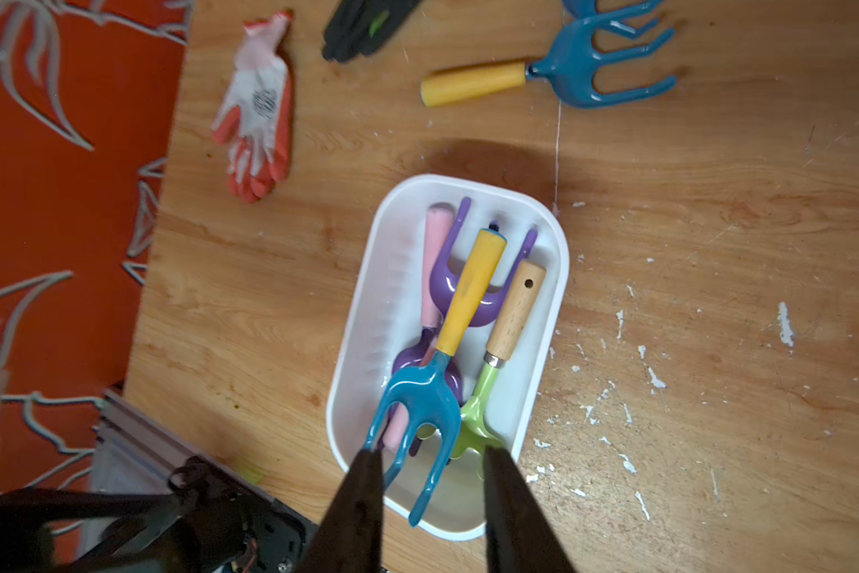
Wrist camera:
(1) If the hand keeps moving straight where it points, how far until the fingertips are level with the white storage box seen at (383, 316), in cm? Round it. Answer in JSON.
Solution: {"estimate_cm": 24}
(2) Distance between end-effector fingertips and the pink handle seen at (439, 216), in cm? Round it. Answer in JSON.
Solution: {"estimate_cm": 27}
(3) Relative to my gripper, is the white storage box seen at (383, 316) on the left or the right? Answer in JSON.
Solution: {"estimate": "left"}
